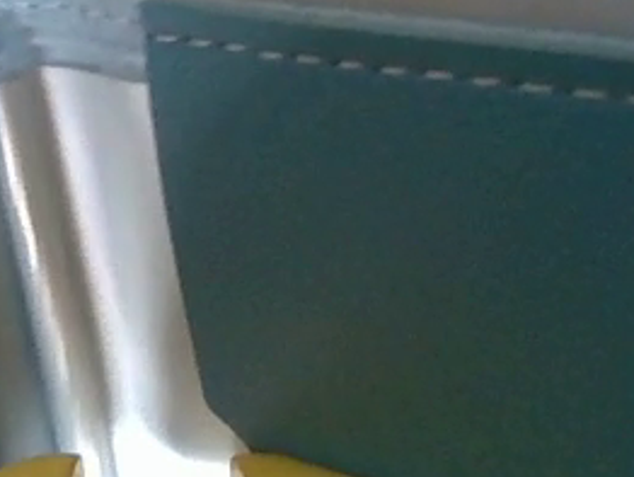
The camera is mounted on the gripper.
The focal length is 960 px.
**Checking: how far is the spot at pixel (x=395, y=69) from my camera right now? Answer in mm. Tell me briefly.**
From where the picture was taken, the spot at pixel (x=395, y=69) is about 66 mm away.

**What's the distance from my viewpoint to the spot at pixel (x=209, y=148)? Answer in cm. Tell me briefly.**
From the viewpoint of this photo, the spot at pixel (x=209, y=148) is 7.7 cm away.

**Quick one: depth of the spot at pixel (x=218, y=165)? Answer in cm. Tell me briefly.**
In this image, the depth of the spot at pixel (x=218, y=165) is roughly 7.7 cm.

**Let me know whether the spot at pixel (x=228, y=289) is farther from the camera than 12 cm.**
No

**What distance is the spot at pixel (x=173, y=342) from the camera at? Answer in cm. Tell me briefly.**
Measured from the camera, the spot at pixel (x=173, y=342) is 9.3 cm away.

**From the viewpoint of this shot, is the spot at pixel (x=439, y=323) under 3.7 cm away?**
No

